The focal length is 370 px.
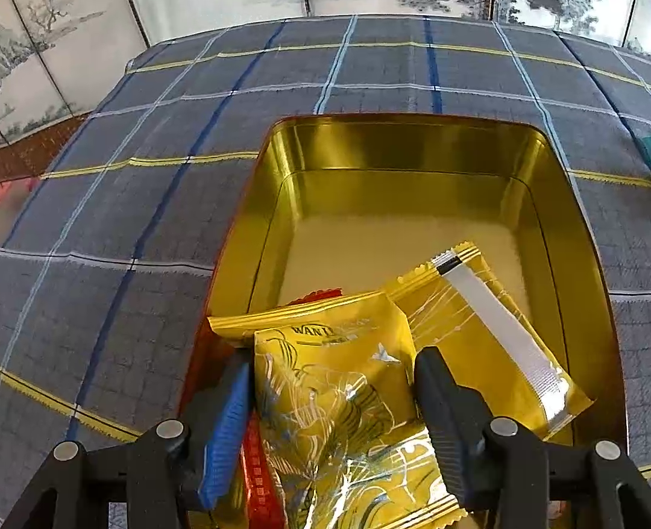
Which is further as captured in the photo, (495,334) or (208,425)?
(495,334)

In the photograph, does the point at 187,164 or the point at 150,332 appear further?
the point at 187,164

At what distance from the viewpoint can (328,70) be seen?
35.4 cm

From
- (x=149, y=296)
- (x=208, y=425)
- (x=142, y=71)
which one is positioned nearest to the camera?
(x=208, y=425)

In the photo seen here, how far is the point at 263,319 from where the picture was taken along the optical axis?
0.12 metres

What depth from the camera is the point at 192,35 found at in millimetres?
502

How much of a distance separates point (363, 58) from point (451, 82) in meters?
0.11

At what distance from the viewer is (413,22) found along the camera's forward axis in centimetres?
42.3

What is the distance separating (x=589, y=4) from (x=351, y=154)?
3.450 feet

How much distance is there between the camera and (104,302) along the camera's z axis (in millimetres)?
223

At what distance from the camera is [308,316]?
0.12m

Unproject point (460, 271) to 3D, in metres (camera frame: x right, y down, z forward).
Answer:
(0.059, 0.003, 0.155)

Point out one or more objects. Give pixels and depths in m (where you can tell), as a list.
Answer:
- open gold tin [399,154]: 0.235 m
- yellow snack packet [339,431]: 0.100 m
- red packet [261,491]

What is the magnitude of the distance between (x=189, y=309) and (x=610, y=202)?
0.30 metres

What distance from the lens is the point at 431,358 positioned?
104 mm

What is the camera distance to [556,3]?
0.67 m

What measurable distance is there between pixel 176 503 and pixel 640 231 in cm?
30.1

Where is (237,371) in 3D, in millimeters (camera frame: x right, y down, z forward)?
(-25, 31, 101)
